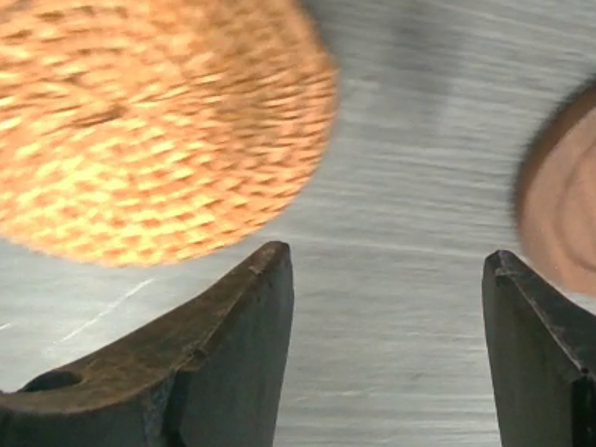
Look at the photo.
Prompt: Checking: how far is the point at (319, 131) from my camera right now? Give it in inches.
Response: 6.5in

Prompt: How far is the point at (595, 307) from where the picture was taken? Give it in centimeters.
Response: 22.6cm

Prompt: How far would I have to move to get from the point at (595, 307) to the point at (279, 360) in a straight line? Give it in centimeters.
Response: 14.2cm

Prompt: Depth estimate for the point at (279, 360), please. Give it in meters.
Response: 0.136m

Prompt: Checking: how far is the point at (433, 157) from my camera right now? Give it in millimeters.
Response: 180mm

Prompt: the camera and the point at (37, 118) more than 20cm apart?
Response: nope

